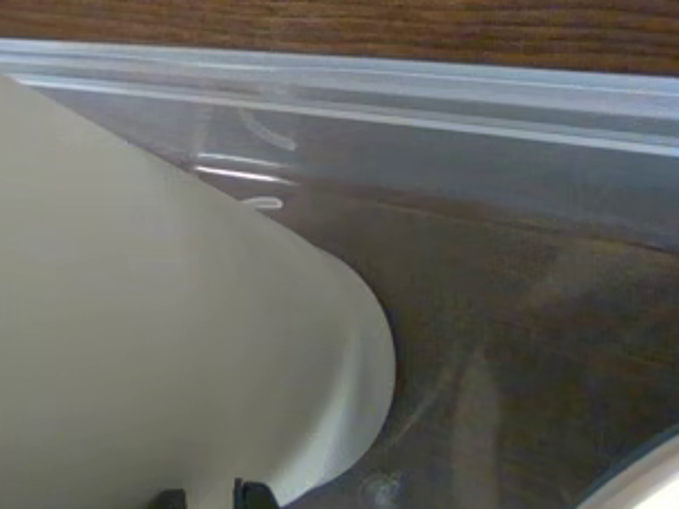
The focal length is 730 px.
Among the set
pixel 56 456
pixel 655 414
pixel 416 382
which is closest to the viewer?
pixel 56 456

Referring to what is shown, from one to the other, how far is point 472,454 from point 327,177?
0.08 m

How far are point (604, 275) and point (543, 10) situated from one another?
2.61 inches

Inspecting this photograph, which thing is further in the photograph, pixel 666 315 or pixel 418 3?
pixel 418 3

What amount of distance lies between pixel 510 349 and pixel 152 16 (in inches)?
5.97

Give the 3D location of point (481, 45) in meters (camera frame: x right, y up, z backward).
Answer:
(0.035, 0.053, -0.196)

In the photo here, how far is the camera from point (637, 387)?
0.589 feet

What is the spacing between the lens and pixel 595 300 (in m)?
0.18

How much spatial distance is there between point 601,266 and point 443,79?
96 millimetres

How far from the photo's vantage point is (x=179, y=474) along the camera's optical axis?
100 millimetres

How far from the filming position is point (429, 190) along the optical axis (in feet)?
0.65

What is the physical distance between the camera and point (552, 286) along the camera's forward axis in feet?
0.61

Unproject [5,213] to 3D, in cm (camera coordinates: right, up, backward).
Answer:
(-3.6, 0.5, -7.4)

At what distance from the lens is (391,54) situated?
204mm

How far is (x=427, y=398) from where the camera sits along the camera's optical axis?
0.646 ft

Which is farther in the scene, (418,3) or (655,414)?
(418,3)

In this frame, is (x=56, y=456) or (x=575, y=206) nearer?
(x=56, y=456)

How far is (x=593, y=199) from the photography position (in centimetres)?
18.2

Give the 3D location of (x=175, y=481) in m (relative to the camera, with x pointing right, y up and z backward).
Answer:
(-0.023, -0.032, -0.099)

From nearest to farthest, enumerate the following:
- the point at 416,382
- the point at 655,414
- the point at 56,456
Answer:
the point at 56,456 < the point at 655,414 < the point at 416,382

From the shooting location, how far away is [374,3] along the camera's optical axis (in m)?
0.21

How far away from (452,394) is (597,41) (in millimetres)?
92

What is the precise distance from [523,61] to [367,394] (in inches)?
3.59
